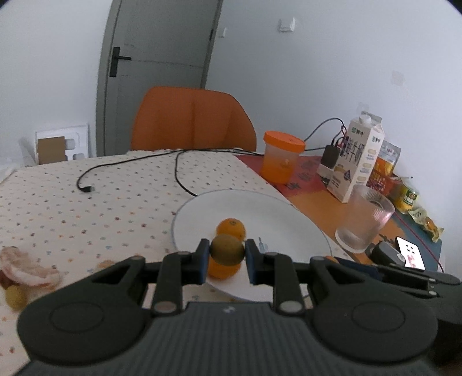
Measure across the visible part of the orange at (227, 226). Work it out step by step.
Real size ≈ 3.5 cm
Edge pixels: (218, 224), (245, 232)
Apparent size = √((245 − 218)² + (232 − 224)²) = 28 px
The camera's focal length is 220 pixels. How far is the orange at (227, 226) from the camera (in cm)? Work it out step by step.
Depth = focal length × real size ÷ apparent size = 220 × 3.5 ÷ 28 = 27.5 cm
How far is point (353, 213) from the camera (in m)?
0.30
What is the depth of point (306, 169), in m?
0.63
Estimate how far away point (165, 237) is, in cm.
27.2
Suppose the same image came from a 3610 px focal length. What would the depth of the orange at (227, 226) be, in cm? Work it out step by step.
Depth = focal length × real size ÷ apparent size = 3610 × 3.5 ÷ 28 = 451.2 cm
